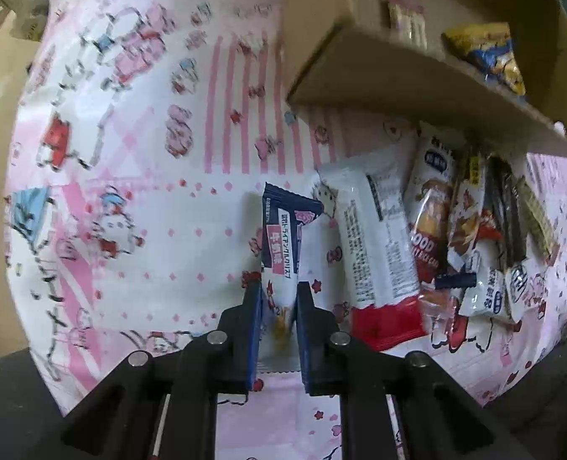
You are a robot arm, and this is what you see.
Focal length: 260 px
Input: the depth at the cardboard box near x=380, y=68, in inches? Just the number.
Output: 2.9
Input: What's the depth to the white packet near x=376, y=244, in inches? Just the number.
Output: 4.7
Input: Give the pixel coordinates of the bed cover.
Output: x=128, y=206
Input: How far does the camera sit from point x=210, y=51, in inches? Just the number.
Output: 5.0
